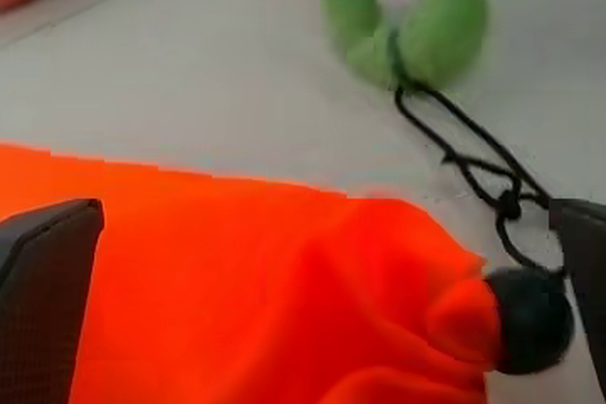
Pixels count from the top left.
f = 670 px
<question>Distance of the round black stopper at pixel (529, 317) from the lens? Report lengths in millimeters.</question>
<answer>about 93mm</answer>
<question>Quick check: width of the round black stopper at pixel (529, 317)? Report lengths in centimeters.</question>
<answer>about 1.1cm</answer>
